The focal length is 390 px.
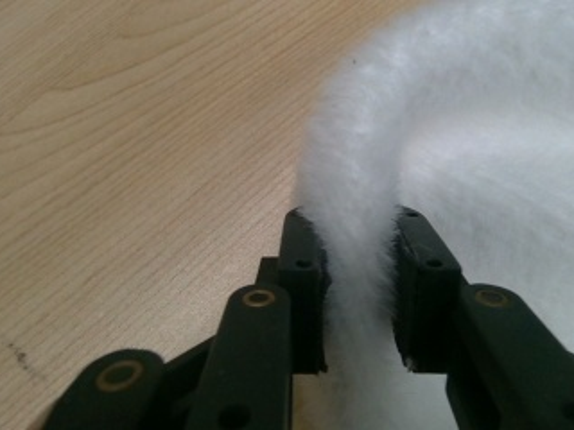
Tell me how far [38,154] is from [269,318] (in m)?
0.112

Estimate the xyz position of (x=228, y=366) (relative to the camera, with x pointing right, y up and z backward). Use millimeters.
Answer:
(-8, -22, -56)

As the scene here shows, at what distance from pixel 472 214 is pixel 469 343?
0.058 metres

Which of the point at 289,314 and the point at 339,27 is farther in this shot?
the point at 339,27

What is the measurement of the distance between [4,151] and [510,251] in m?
0.165

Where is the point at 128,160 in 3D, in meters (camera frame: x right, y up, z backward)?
(-0.053, 0.018, -0.134)

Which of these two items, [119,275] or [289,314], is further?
[119,275]

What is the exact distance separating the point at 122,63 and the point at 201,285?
0.084 metres

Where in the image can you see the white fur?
(359, 260)

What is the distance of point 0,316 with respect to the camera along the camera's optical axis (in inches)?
4.92

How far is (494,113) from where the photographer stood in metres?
0.119

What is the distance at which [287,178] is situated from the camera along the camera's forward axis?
13.1 centimetres

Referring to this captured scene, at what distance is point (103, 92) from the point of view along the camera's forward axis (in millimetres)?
138

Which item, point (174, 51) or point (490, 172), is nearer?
point (490, 172)

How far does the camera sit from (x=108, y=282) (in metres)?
0.126

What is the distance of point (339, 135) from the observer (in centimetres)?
11.1

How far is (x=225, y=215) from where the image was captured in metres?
0.129

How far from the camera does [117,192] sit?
0.432ft
